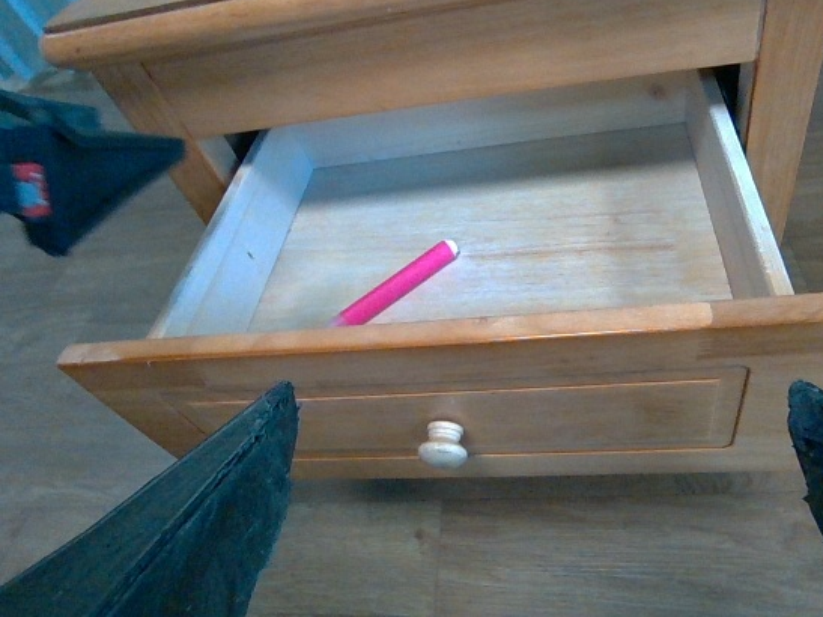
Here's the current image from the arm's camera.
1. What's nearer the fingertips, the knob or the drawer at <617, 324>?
The drawer — that one's closer.
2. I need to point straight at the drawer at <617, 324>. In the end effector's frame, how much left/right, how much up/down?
Go 4.7 cm right and 7.4 cm down.
